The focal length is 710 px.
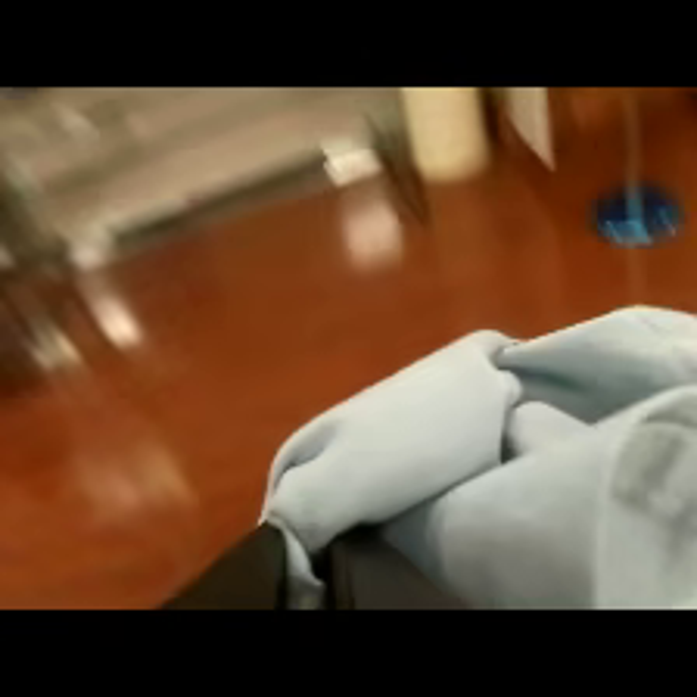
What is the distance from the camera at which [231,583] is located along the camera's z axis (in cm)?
14.3

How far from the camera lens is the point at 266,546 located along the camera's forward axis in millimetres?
167
